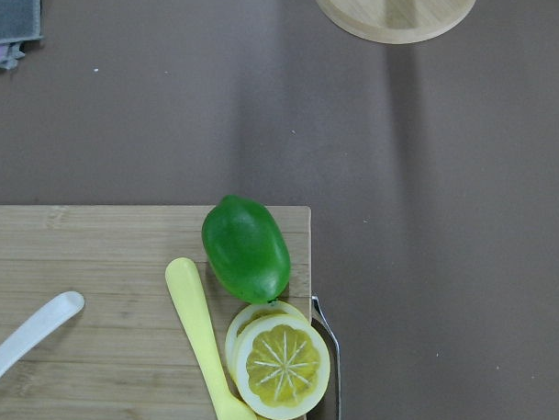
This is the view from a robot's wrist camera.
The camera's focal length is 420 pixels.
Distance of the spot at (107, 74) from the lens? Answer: 0.365 meters
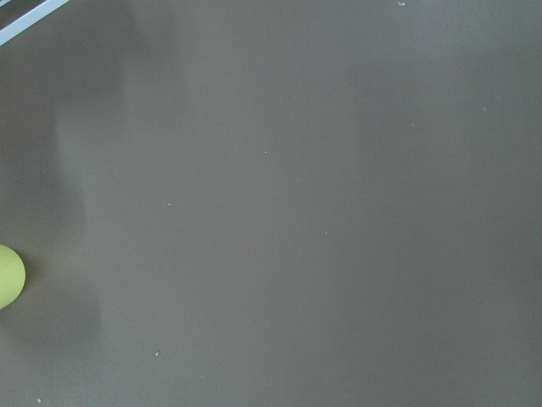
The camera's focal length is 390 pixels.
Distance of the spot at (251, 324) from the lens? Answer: 0.360 meters
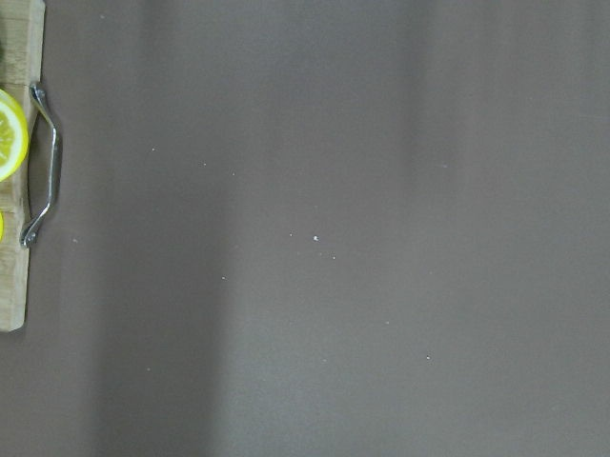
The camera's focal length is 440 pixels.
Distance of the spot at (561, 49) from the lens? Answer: 0.323 meters
